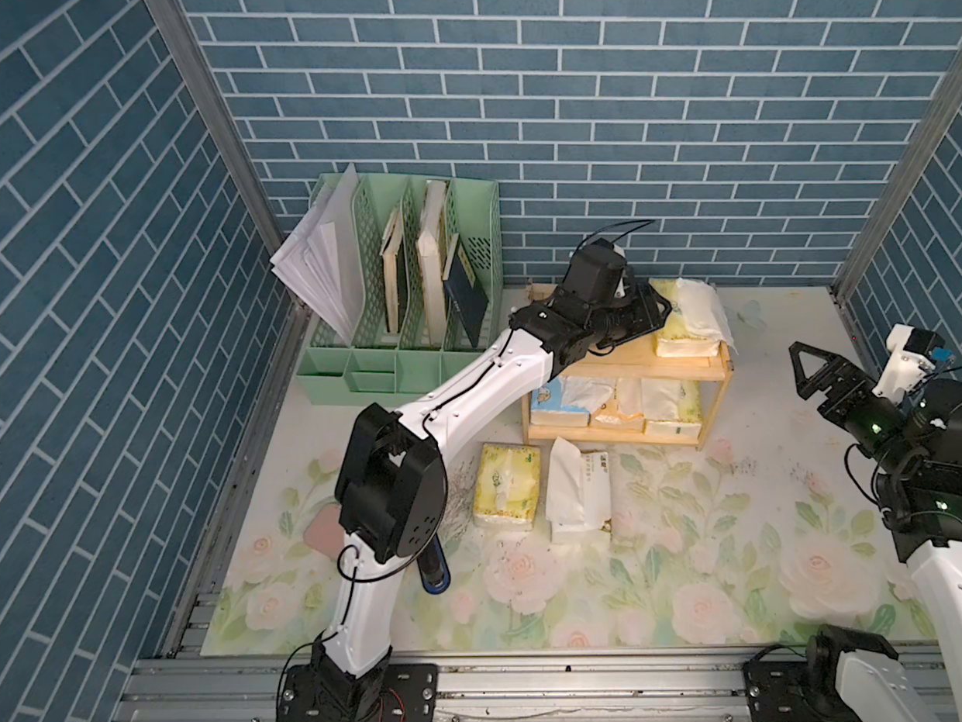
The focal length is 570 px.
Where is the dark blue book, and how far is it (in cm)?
(463, 285), 110.7 cm
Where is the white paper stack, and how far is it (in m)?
(322, 267), 0.929 m
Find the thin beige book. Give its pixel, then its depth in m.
(392, 243), 1.013 m
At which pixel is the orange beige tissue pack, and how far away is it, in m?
(610, 414), 0.960 m
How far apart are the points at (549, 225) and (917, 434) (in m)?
0.762
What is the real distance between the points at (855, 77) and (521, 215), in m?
0.616
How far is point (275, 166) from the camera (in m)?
1.043
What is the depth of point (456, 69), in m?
0.906
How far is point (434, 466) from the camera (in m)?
0.497
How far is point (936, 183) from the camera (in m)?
0.996
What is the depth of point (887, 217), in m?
1.116
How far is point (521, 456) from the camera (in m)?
0.937
